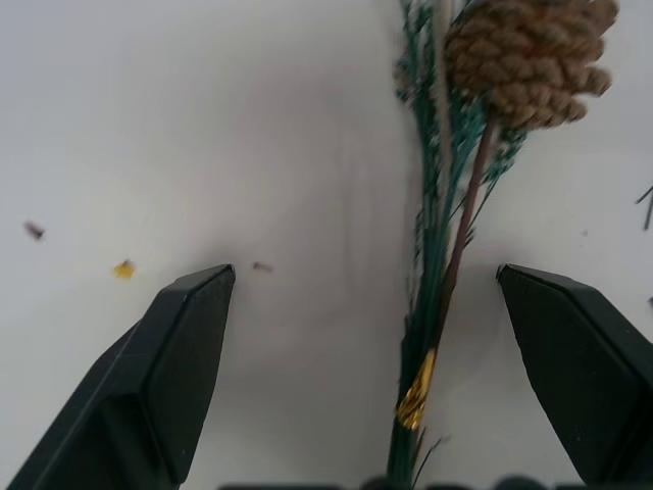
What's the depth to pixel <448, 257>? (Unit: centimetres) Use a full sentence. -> In this image, the depth of pixel <448, 257> is roughly 10.6 cm.
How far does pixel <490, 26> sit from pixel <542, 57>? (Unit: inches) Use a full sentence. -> Pixel <490, 26> lies at a distance from pixel <542, 57> of about 0.6 in.
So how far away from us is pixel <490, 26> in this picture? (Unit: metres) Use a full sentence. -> From the lens, pixel <490, 26> is about 0.093 m away.
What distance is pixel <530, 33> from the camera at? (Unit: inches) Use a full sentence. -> The range from the camera to pixel <530, 33> is 3.5 in.
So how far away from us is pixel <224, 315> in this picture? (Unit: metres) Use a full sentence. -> The camera is separated from pixel <224, 315> by 0.097 m.
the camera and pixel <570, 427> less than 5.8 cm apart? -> Nope.
